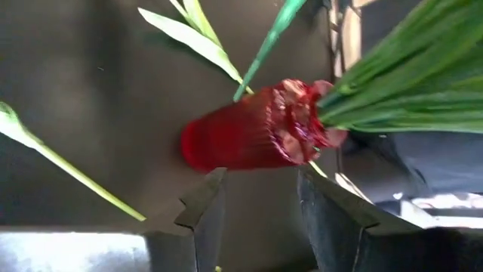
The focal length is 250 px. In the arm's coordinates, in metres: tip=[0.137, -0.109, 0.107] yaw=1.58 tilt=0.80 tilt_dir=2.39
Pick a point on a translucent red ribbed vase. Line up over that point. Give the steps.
Translucent red ribbed vase: at (241, 136)
Spot straight below the gripper: (171, 184)
Error right in the picture ~ 0.014 m
Error up in the picture ~ 0.029 m
Picture right, in the arm's axes = (cos(yaw), sin(yaw)) = (cos(1.58), sin(1.58)) = (-0.009, 1.000)
Picture up, in the arm's axes = (-sin(yaw), cos(yaw)) = (-1.000, -0.009)
Move = error right * picture right + error up * picture up = 0.014 * (-0.009, 1.000) + 0.029 * (-1.000, -0.009) = (-0.029, 0.014) m
New position = tip + move = (0.137, -0.109) + (-0.029, 0.014) = (0.108, -0.095) m
Length of the move = sqrt((-0.029)**2 + 0.014**2) = 0.032 m
Already lined up (within 0.02 m)? 0.032 >= 0.02, so no
